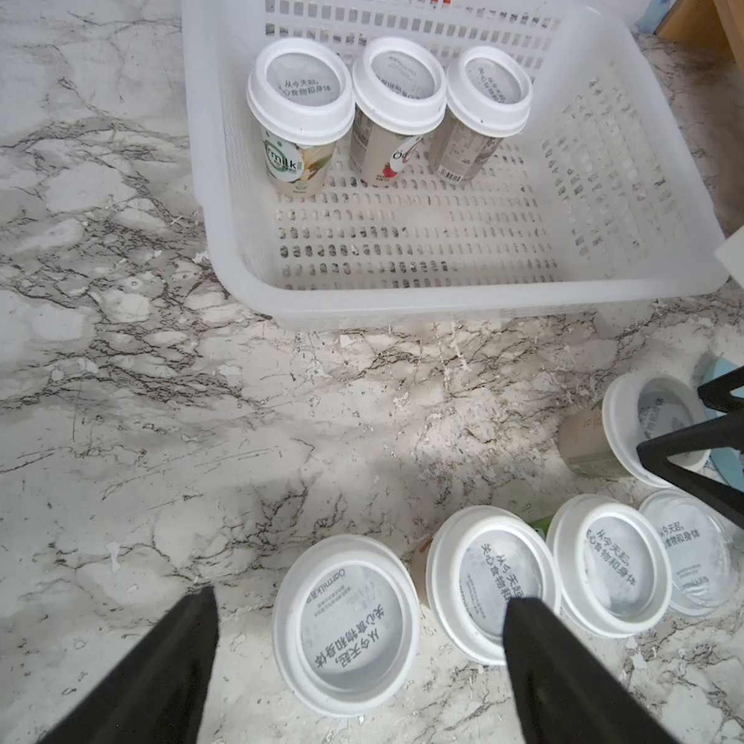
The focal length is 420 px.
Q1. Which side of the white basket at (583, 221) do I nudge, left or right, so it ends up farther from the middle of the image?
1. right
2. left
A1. 2

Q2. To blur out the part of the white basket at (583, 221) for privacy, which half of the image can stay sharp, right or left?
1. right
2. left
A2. 2

